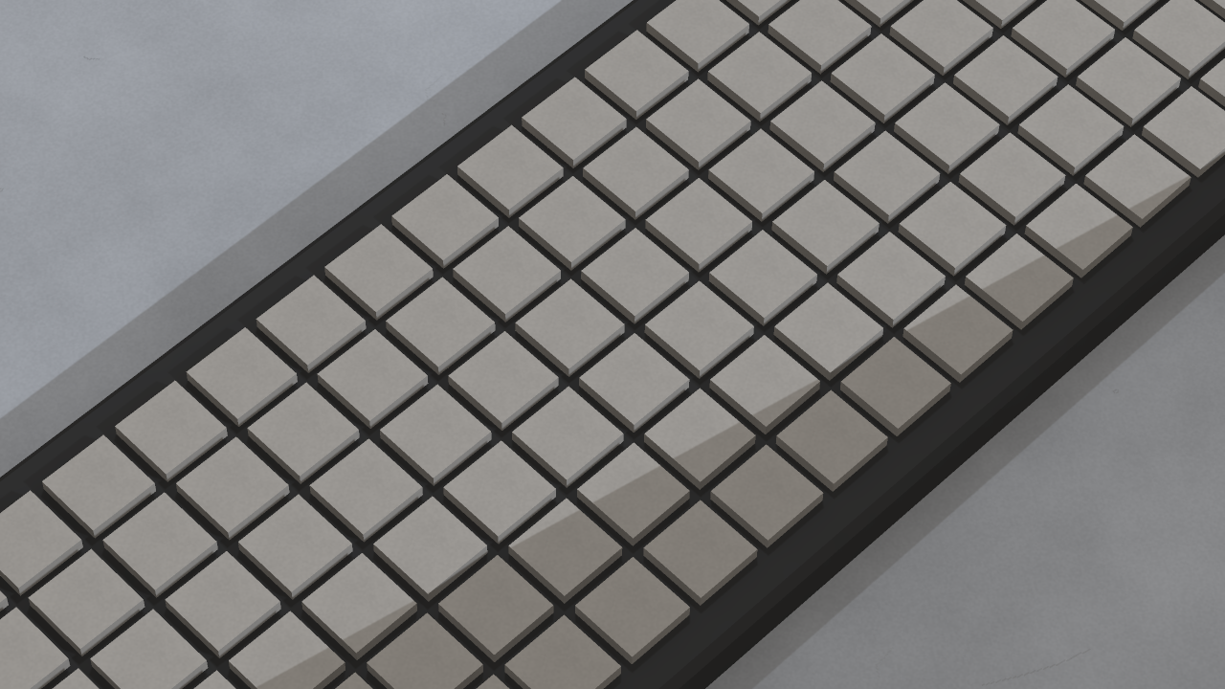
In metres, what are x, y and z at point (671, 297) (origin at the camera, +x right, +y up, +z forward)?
(0.012, 0.010, 0.735)

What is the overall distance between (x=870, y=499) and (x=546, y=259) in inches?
3.42

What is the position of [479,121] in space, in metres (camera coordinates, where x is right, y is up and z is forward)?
(-0.029, 0.048, 0.760)

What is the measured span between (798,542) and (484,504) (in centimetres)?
6.3

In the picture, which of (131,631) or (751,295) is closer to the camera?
(131,631)

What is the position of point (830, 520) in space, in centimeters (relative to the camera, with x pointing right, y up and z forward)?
(4.4, -3.5, 70.4)

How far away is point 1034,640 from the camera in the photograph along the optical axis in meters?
0.706

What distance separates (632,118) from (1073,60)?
9.8cm

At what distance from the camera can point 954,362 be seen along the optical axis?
723mm

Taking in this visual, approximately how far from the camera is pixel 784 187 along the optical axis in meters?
0.747

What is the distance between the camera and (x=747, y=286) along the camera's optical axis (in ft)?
2.404

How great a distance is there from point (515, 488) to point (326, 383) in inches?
1.83

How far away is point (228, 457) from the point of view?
70.8 cm

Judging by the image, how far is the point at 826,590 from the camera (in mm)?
711

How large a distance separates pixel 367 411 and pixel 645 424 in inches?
2.23

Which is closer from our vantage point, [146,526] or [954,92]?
[146,526]

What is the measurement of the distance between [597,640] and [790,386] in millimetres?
70

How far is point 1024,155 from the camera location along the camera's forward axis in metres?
0.753

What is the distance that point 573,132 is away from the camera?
2.476 ft

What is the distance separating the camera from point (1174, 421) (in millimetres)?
735

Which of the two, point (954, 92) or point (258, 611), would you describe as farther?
point (954, 92)
